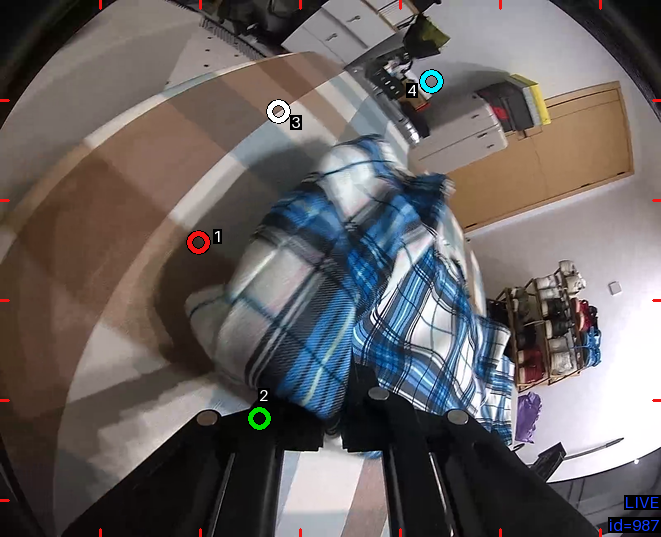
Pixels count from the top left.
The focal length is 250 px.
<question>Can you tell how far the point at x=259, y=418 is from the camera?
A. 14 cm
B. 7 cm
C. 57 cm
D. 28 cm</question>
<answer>B.</answer>
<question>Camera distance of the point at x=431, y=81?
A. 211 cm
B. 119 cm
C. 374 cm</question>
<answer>B.</answer>
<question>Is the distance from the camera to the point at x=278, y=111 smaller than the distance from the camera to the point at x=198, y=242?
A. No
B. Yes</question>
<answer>A.</answer>
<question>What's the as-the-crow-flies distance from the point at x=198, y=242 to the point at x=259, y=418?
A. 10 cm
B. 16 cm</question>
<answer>A.</answer>
